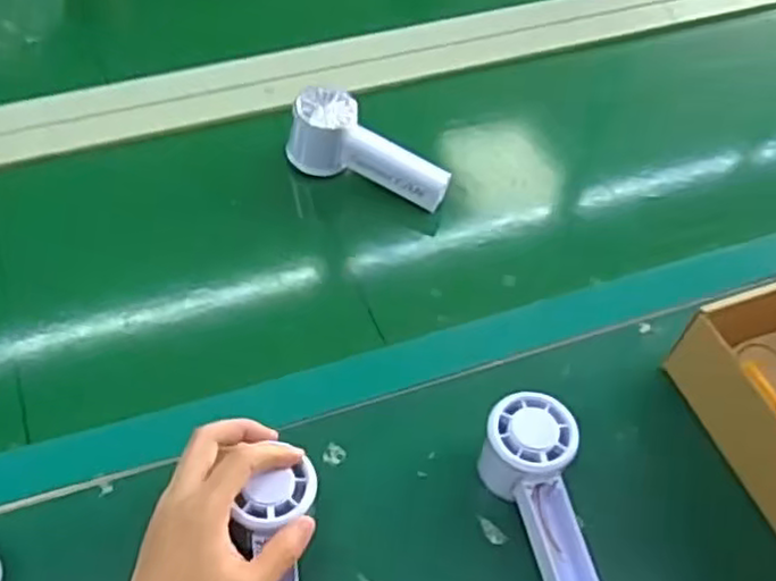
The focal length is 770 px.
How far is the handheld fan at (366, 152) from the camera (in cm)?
68.7
